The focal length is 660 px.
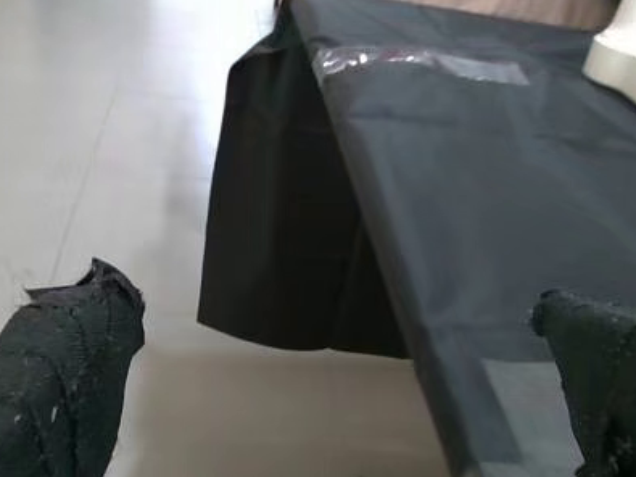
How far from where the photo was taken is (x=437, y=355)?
10.55 inches

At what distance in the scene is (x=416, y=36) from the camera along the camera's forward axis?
648mm

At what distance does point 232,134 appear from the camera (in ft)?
2.821

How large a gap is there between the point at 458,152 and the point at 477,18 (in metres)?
0.389

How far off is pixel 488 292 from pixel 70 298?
248 mm

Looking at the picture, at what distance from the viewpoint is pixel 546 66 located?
2.052 ft

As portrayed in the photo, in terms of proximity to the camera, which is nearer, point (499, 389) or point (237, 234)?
point (499, 389)

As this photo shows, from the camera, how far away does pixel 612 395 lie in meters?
0.084

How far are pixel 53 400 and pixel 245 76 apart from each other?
0.770m

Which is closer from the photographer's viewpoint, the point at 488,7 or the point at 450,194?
the point at 450,194

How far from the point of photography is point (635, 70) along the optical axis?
0.586 metres

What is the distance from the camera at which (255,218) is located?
0.915 meters

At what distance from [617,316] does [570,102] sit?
20.26 inches

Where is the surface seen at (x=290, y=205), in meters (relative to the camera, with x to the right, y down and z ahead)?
(-0.036, -0.043, 0.887)

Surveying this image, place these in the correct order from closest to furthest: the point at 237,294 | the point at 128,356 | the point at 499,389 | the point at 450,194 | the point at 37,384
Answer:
the point at 37,384 < the point at 128,356 < the point at 499,389 < the point at 450,194 < the point at 237,294

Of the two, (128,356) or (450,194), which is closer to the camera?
(128,356)

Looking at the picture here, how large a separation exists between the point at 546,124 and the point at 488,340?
0.276 metres

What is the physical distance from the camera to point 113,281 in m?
0.099

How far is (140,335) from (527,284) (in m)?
0.250

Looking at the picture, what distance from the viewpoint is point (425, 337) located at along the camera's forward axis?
277 millimetres

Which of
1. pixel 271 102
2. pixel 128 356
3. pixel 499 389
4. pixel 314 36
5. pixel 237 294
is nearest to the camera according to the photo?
pixel 128 356

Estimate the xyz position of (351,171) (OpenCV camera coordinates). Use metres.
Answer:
(0.021, -0.041, 0.408)

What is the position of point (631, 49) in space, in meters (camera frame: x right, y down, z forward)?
(0.284, -0.171, 0.595)
